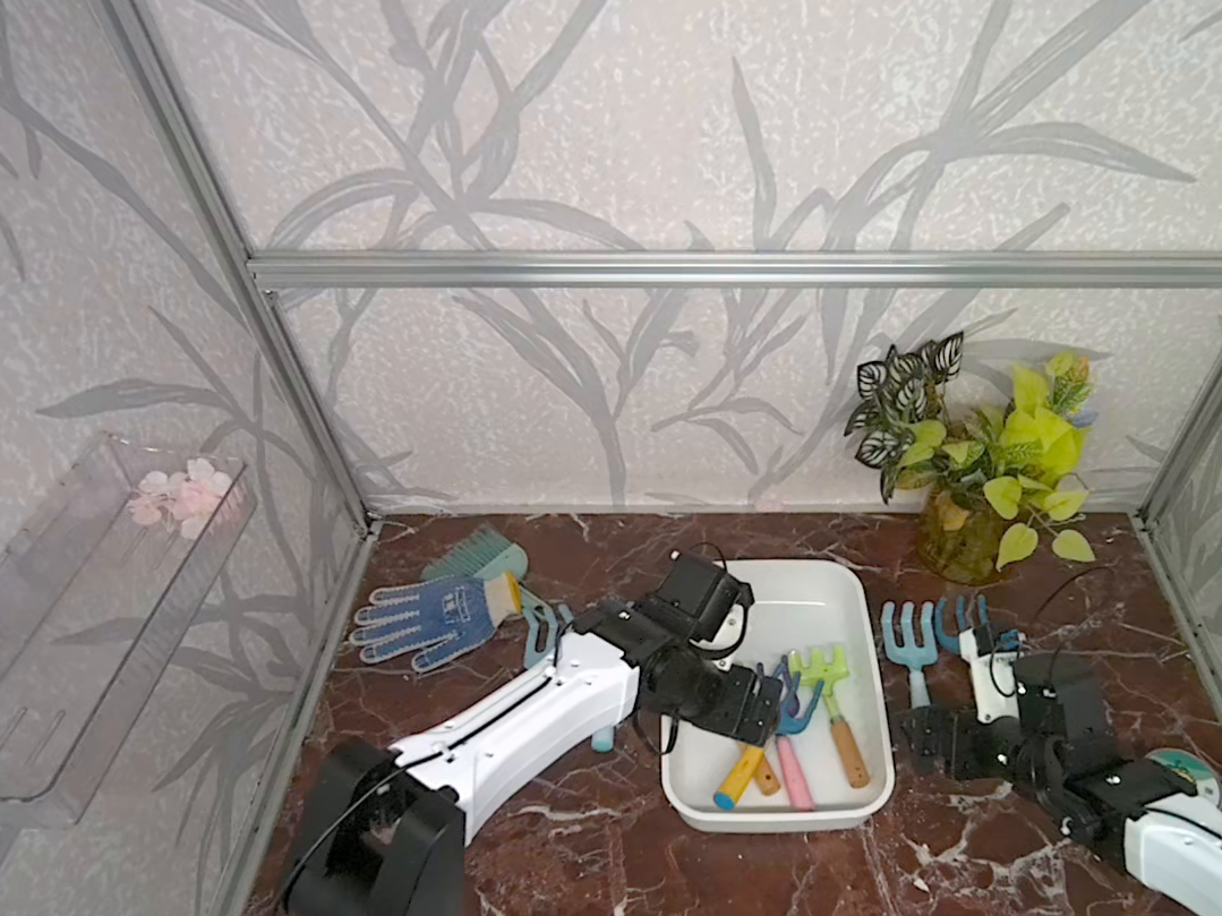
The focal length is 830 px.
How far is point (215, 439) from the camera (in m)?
0.939
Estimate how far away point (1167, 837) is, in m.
0.569
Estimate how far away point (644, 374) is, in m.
1.094
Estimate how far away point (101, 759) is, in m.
0.617
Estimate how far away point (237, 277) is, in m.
0.939
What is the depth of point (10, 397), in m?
0.670
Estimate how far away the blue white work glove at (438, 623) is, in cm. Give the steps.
Real span ≈ 22.8 cm
Endpoints: (353, 636), (524, 610)
Span in the image = √((524 - 353)² + (636 - 610)²) = 173 px
Depth = focal length · real span / span in the image = 830 · 22.8 / 173 = 109.4 cm
